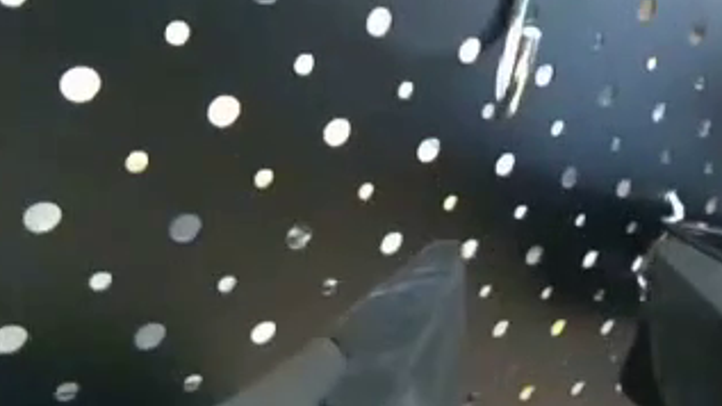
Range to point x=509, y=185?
0.195 m, roughly.
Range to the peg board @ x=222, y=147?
0.152 m, roughly.
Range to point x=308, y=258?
0.176 m, roughly.
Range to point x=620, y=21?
0.184 m, roughly.
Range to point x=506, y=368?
0.233 m, roughly.
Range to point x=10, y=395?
0.160 m, roughly.
